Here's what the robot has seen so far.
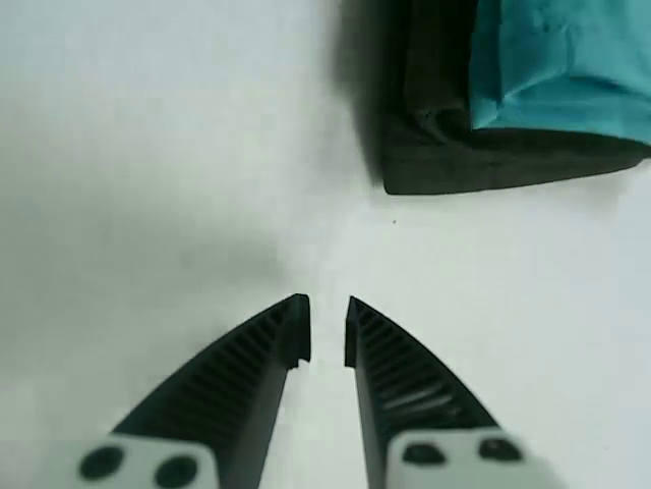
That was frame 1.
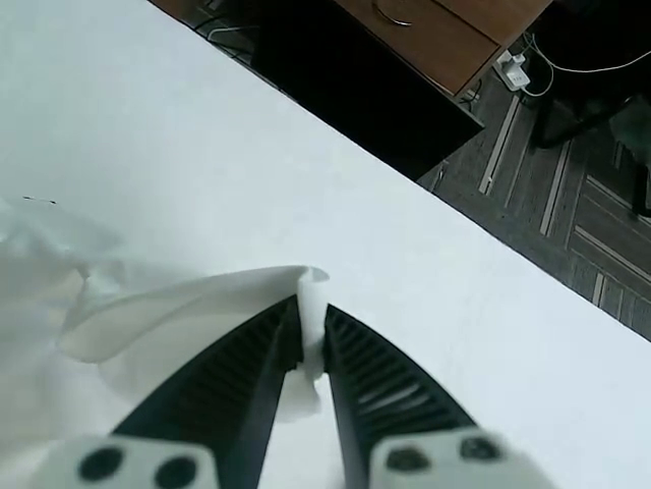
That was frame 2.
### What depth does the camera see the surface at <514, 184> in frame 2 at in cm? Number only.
149.1

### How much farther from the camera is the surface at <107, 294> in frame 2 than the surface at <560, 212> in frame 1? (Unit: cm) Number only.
9.9

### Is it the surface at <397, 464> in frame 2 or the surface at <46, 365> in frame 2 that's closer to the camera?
surface at <397, 464> in frame 2

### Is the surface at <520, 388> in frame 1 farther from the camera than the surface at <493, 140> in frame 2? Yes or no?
no

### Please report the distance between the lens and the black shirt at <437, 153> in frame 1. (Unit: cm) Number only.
14.6

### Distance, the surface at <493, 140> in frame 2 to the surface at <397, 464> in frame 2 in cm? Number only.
160.3

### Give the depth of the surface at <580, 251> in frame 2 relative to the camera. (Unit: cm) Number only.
147.9

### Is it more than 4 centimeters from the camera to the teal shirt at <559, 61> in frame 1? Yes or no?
yes

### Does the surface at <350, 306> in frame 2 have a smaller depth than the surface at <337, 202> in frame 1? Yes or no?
no

